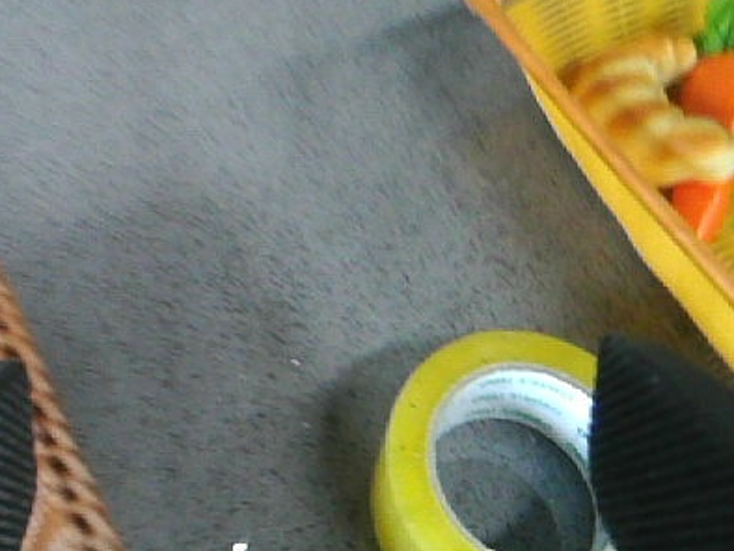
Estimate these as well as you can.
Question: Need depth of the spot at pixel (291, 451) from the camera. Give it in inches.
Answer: Somewhere near 15.7 in.

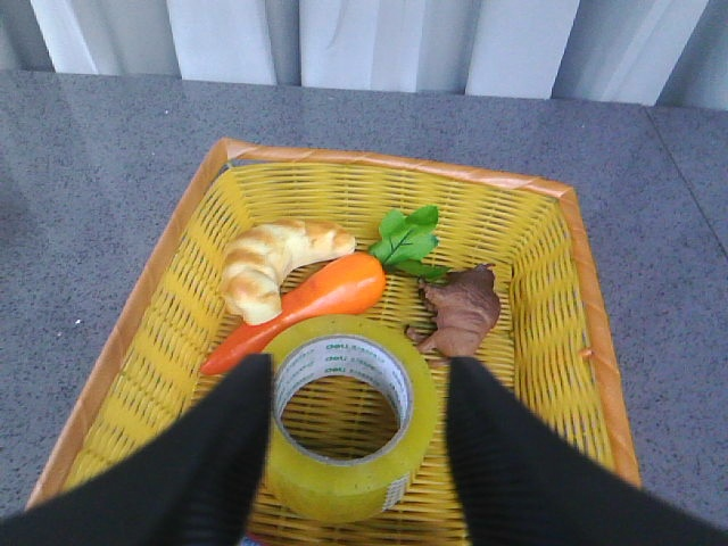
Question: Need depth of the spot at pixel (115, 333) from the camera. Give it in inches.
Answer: Somewhere near 12.5 in.

